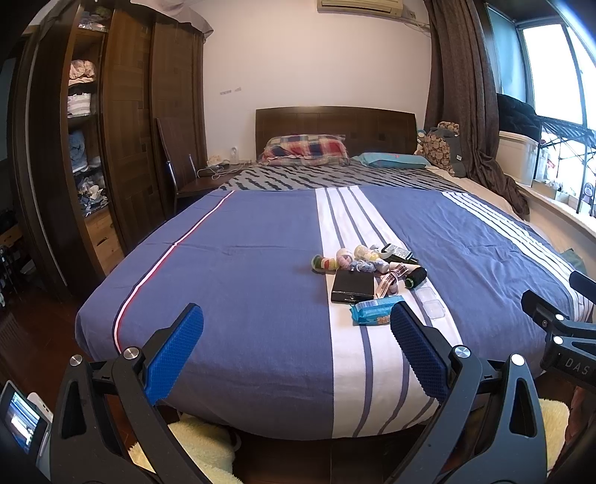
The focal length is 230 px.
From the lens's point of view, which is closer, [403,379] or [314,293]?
[403,379]

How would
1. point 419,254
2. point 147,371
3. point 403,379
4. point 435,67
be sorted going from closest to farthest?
point 147,371, point 403,379, point 419,254, point 435,67

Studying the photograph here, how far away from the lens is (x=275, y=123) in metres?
1.830

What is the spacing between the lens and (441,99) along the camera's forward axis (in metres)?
1.515

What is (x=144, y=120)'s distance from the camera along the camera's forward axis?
1.141 metres

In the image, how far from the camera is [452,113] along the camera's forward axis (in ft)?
4.604

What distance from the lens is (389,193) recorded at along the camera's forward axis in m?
0.918

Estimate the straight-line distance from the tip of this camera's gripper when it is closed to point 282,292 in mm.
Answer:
266

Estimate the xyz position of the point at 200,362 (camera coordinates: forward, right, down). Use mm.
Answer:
(270, -139, 173)

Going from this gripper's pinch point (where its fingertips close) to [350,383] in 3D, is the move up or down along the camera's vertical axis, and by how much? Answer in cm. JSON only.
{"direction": "down", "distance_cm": 15.0}

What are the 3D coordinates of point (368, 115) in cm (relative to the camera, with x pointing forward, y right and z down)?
(174.7, 61.4, -109.4)

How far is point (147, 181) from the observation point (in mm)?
1292

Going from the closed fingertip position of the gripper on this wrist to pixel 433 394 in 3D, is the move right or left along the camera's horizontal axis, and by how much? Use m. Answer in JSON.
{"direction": "right", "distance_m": 0.049}

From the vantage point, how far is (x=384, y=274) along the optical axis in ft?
1.392

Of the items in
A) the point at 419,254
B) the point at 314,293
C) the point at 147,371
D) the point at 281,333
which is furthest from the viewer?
the point at 419,254

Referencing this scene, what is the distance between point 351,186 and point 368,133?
107.9 centimetres

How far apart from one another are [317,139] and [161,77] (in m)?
1.320

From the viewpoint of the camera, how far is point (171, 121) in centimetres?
140.4

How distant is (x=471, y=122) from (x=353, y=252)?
153.2cm

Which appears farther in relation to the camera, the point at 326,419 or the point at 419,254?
the point at 419,254

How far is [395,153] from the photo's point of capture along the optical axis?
6.046 feet

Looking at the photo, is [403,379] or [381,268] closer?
[403,379]

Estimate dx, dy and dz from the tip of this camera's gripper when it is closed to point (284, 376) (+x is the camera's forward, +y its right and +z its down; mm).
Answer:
(130, -19, 142)

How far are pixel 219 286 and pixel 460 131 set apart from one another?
1875 mm

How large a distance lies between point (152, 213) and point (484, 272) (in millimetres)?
1781

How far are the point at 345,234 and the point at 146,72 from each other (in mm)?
1690

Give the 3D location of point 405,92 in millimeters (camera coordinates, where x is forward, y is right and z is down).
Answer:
(1646, 997, -1372)
